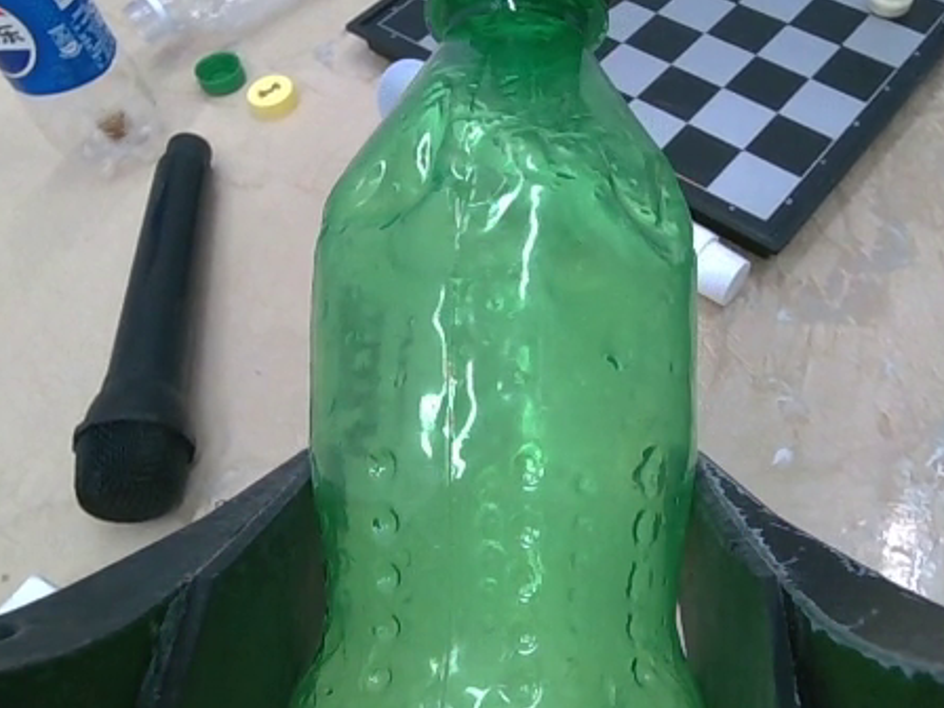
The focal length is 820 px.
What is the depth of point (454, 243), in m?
0.11
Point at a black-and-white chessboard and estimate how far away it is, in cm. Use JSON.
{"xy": [746, 53], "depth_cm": 48.3}
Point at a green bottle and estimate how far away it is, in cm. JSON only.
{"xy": [498, 685], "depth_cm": 9.5}
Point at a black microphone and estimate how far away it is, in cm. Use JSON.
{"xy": [133, 439], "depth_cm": 34.2}
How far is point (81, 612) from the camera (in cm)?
7.9
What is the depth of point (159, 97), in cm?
53.5
